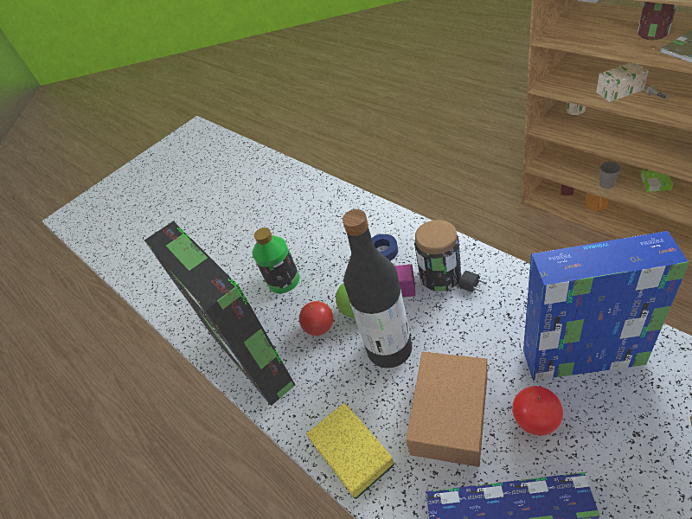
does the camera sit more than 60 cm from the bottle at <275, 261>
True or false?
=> True
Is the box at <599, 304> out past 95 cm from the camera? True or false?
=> False
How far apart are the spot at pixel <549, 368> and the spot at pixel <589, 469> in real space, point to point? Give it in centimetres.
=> 13.8 cm
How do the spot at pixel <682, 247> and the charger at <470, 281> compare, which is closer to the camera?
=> The charger at <470, 281>
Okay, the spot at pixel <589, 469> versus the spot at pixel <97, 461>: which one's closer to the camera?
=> The spot at pixel <589, 469>
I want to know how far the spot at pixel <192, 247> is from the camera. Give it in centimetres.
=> 72.4 cm
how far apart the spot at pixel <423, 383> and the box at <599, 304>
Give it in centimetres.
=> 25.9 cm
